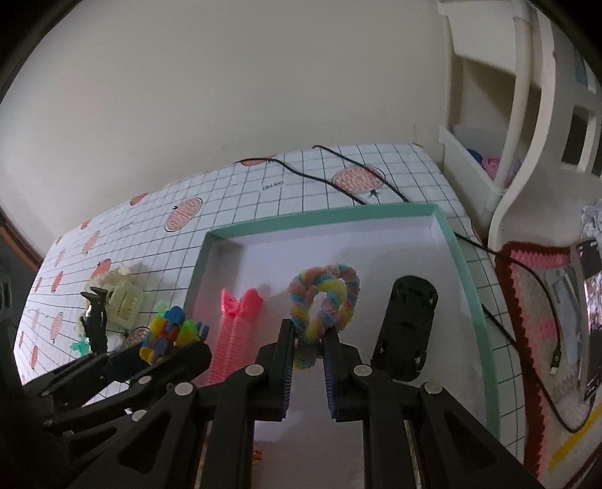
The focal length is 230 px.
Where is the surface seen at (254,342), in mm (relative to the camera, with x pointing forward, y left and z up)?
(178, 42, -62)

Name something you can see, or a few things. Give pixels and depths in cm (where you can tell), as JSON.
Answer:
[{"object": "teal-rimmed tray", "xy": [466, 270], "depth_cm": 14.7}, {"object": "pastel scrunchie", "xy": [323, 300]}]

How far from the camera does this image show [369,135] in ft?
1.260

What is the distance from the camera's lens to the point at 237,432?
5.1 cm

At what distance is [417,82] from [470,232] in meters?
0.300

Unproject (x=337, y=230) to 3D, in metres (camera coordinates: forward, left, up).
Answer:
(0.220, -0.030, 0.034)

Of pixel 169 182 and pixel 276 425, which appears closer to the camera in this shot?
pixel 276 425

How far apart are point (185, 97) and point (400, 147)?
1.316 ft

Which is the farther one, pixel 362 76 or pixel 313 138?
pixel 313 138

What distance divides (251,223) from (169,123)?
35.5cm

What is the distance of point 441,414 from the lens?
0.170 feet

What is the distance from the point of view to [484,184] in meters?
0.241

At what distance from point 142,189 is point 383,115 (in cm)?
57.9

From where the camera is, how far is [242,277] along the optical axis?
219 millimetres

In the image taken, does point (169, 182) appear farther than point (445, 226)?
Yes

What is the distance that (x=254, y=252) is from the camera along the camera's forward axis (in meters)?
0.233

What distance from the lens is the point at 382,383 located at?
0.072m

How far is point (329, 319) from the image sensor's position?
0.360ft
